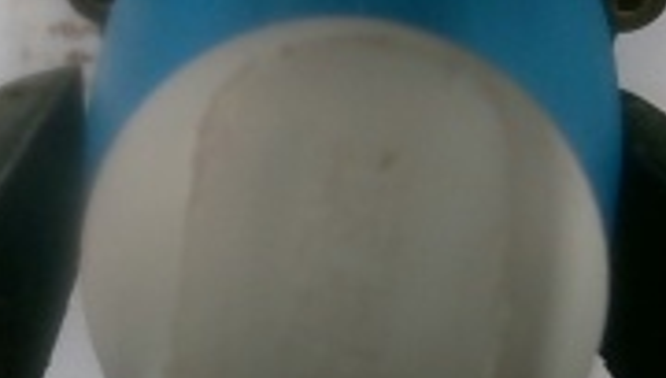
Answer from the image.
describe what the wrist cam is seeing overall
A large, rounded off-white surface with faint brownish marks fills most of the view, with a blue area behind its upper edge. Dark shapes sit at the left and right sides, and the background is pale. The whole shot is soft and out of focus.
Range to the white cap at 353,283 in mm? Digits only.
60
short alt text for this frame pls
Blurry close-up of a round off-white surface
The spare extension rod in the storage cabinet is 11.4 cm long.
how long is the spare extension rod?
The spare extension rod is 11.4 cm long.
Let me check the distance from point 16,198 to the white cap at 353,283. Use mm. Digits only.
36
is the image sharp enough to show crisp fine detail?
No, the image is quite blurry.
